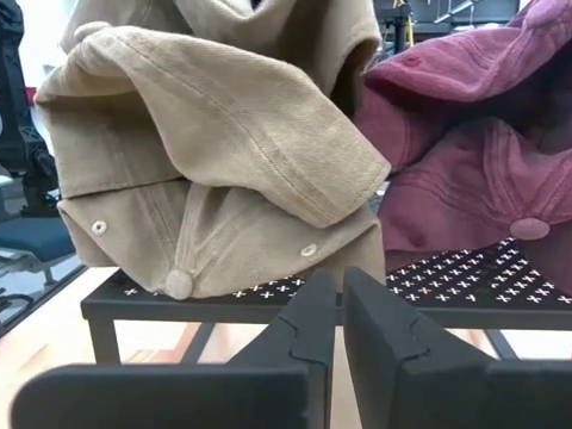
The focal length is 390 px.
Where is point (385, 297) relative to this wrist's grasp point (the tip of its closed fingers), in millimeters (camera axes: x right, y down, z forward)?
(6, -1, -25)

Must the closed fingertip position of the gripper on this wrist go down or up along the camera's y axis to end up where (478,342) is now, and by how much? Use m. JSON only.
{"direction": "down", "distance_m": 0.114}

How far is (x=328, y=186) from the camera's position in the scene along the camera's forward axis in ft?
0.594

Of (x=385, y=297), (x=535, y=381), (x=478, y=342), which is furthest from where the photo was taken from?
(x=478, y=342)

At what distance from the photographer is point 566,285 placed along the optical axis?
0.754ft

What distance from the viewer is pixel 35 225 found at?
1.446 meters

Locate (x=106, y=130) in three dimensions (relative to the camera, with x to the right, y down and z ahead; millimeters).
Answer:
(-108, -51, 238)

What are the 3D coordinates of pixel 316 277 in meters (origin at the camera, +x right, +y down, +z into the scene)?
(0.008, 0.016, 0.096)

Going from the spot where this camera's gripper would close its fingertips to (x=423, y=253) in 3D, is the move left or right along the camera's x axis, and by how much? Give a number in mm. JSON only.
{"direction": "right", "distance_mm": 82}

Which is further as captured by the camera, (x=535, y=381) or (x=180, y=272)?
(x=180, y=272)

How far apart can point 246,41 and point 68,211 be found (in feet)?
0.460

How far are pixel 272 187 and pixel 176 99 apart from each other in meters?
0.060

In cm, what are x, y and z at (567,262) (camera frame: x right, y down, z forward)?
(17.4, 3.0, 22.8)

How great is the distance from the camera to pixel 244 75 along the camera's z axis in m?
0.175

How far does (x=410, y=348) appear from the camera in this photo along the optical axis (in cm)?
6.2

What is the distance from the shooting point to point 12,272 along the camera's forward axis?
1413 mm

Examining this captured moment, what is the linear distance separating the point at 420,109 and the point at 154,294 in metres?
0.215

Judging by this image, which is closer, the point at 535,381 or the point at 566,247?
the point at 535,381

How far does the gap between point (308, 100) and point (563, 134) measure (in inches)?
6.76

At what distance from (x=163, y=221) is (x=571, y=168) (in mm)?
235

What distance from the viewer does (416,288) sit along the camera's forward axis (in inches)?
9.42

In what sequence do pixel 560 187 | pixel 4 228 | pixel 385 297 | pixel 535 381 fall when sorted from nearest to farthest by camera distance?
pixel 535 381, pixel 385 297, pixel 560 187, pixel 4 228

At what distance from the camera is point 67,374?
35mm

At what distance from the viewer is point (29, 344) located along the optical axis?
41.3 cm

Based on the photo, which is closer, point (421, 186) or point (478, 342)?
point (421, 186)

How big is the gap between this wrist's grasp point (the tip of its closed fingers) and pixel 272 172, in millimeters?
84

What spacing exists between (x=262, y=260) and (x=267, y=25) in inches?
5.03
